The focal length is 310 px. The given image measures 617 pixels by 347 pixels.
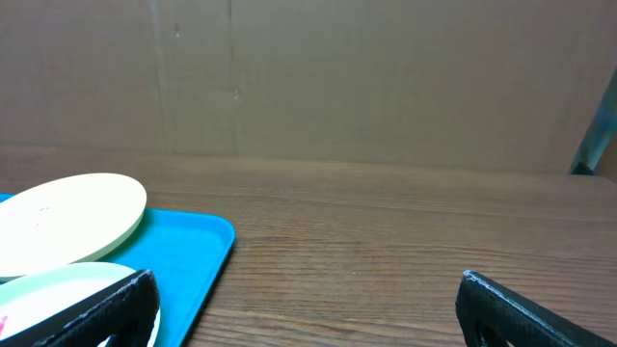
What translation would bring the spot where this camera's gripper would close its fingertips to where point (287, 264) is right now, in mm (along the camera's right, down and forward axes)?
(-20, 70, 261)

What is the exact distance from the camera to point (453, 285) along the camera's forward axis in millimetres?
332

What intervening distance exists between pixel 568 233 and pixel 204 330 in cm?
47.7

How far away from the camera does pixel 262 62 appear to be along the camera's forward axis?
561 mm

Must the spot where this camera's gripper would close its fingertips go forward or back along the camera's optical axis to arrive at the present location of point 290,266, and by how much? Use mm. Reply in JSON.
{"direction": "forward", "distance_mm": 258}

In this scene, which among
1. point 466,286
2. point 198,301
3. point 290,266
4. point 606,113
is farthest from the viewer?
point 606,113

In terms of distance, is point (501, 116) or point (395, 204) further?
point (501, 116)

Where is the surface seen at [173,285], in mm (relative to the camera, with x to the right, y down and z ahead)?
(-136, 116, 318)

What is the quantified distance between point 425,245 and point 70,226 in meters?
0.449

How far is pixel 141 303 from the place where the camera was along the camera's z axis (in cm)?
8.6

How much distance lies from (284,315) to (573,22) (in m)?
0.618

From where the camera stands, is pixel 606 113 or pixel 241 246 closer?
pixel 241 246

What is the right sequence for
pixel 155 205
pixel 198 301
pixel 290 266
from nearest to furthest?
pixel 198 301 < pixel 290 266 < pixel 155 205

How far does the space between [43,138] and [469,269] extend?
0.824m

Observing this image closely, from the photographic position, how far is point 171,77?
0.585 meters

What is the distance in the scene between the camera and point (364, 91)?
568 mm

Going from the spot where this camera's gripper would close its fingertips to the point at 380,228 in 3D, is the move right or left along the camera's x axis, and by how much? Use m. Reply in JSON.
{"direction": "right", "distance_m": 0.101}

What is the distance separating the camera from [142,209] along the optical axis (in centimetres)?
38.2

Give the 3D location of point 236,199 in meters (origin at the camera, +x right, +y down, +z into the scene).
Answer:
(-0.107, 0.041, 0.484)

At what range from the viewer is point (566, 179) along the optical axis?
579mm

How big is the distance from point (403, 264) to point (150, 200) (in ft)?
1.214

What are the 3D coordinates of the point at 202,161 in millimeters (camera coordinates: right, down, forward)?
(-199, -21, 605)

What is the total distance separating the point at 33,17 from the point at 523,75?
34.43 inches

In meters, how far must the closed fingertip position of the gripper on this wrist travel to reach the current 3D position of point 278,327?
0.216

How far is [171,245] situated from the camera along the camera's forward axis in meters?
0.376

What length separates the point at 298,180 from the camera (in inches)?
21.42

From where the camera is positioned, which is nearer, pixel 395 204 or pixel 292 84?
pixel 395 204
